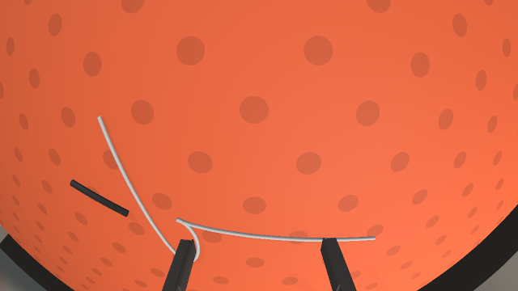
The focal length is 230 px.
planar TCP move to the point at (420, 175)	Right: 148 mm / up: 12 mm
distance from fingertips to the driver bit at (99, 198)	164 mm
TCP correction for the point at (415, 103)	Right: 120 mm / up: 77 mm
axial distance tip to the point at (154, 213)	65 mm
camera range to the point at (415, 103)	147 mm
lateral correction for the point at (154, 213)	Left: 96 mm
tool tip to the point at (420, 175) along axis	57 mm
